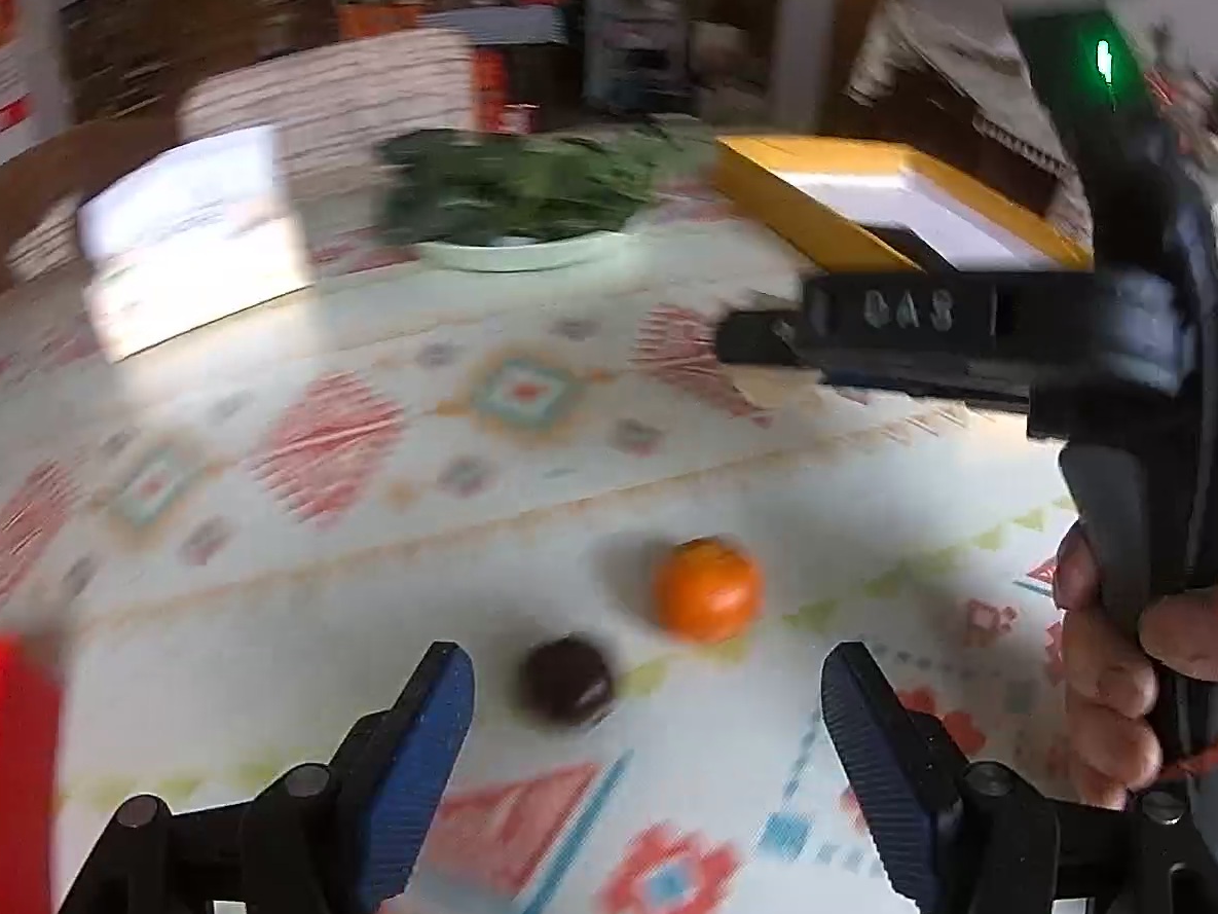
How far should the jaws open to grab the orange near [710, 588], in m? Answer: Looks like 0.032 m.
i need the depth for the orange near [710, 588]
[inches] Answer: 7.1 in.
